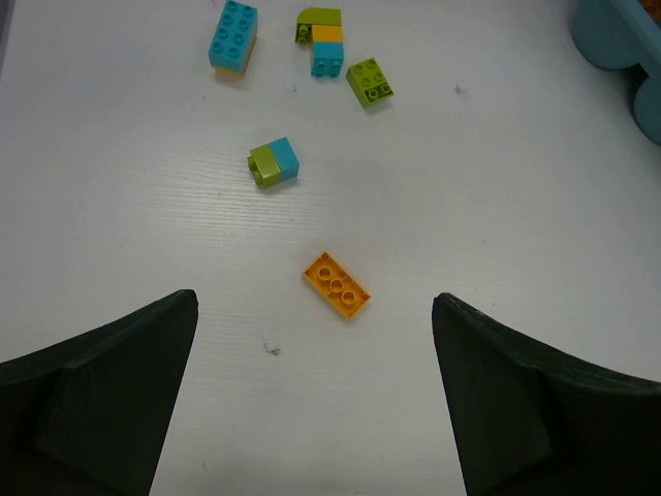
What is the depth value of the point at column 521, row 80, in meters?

It's roughly 0.48 m from the lens.

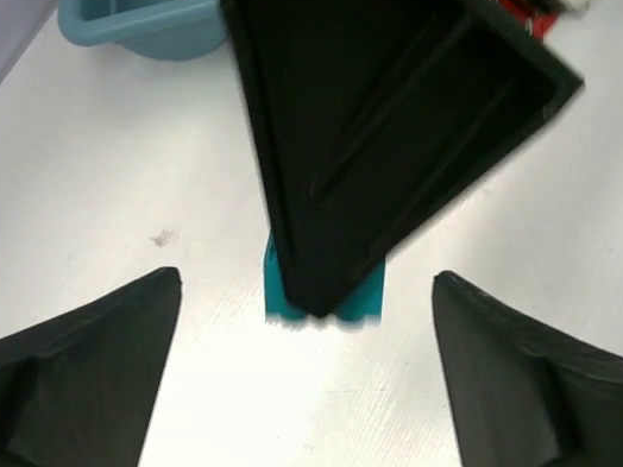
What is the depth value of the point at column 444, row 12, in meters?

It's roughly 0.08 m from the lens.

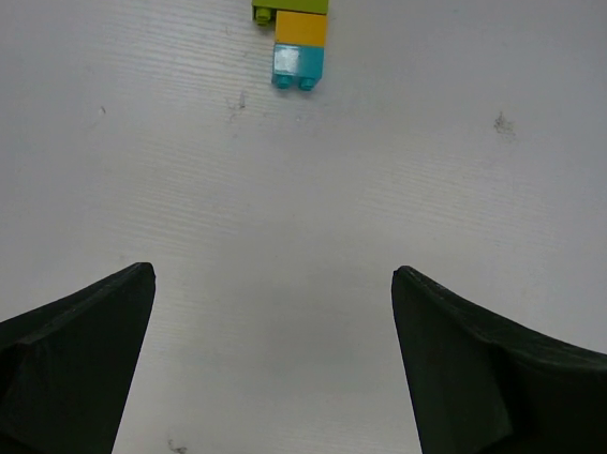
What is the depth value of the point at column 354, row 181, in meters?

It's roughly 0.31 m from the lens.

